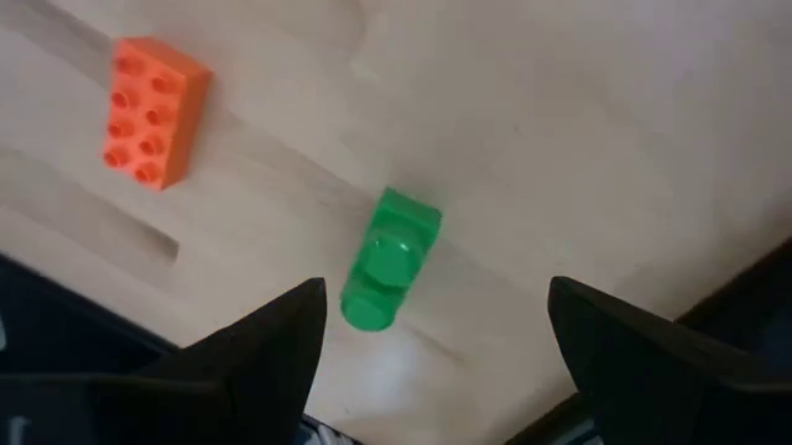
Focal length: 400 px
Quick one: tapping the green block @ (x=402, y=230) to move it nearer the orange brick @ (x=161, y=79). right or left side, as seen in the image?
Right.
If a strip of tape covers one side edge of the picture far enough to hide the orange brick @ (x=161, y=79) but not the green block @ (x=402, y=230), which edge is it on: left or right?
Left.
